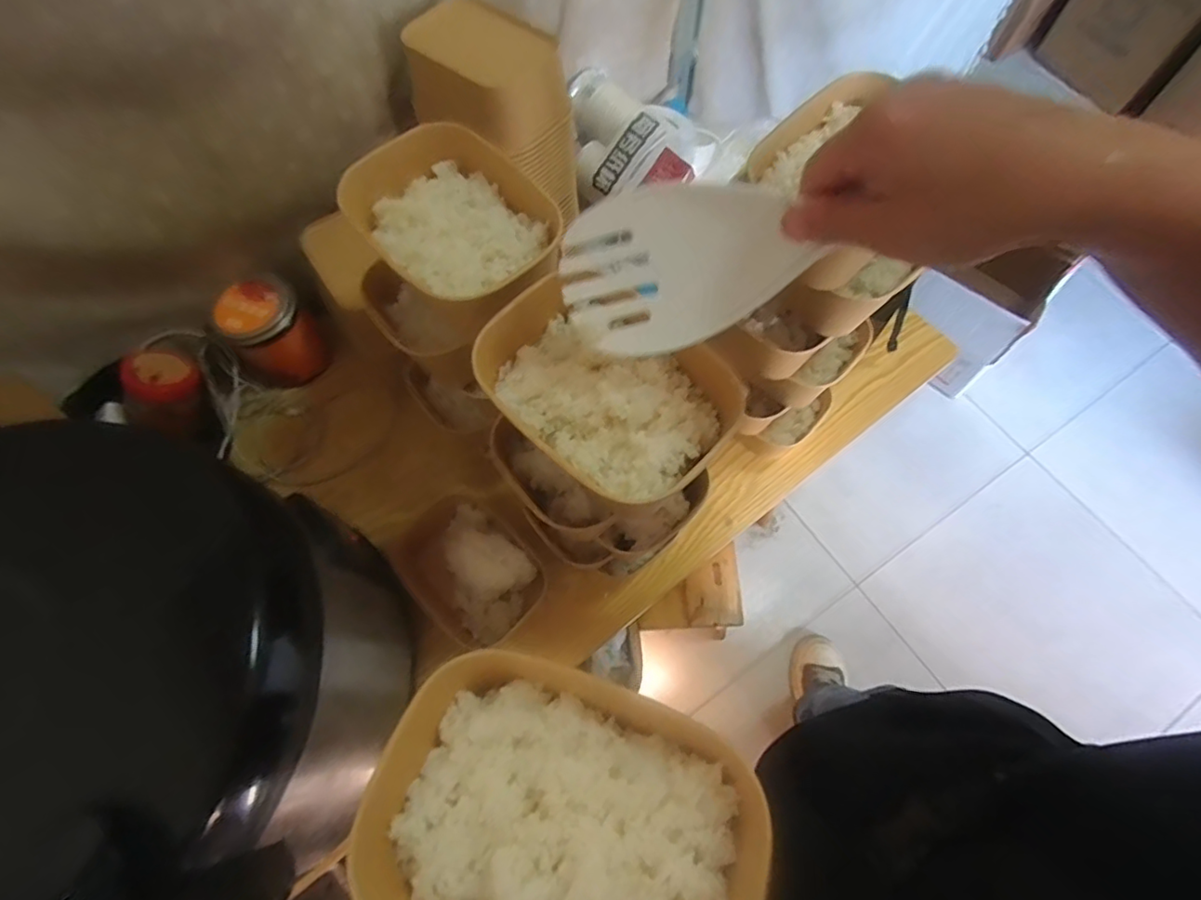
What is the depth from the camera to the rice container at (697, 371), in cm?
37.5
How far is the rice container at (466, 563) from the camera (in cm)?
64.9
